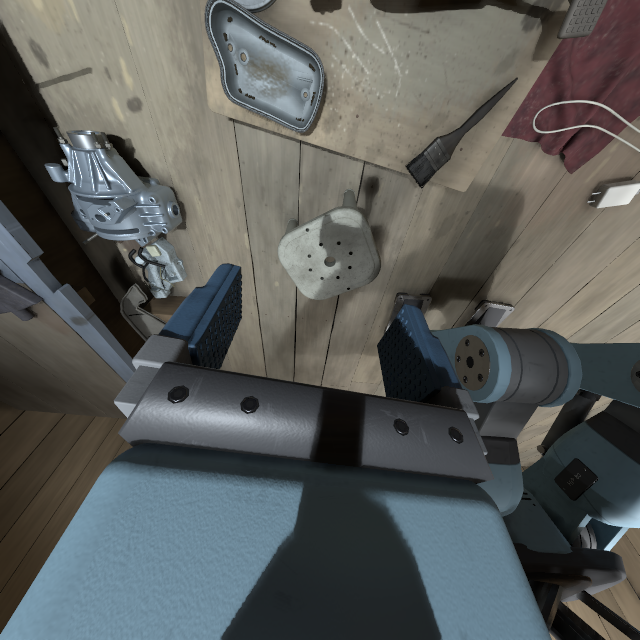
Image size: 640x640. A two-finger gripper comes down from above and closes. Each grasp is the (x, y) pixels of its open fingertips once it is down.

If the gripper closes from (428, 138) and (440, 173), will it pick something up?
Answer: Yes

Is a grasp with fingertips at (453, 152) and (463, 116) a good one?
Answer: No

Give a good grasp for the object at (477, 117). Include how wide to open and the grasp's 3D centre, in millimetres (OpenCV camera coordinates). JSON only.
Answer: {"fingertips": [[437, 130], [452, 162]], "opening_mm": 71, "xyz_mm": [250, -346, 450]}

